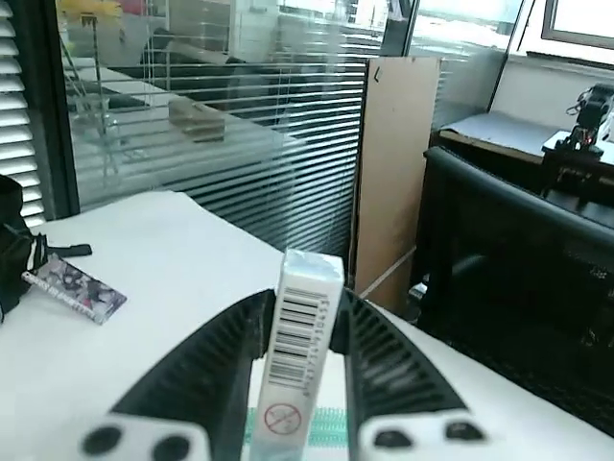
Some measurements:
Determine the length of the printed card.
9.6 centimeters

How far is the box at (302, 336) away from the printed card at (75, 286)?
45.3 centimeters

The box — depth?
13.3 centimeters

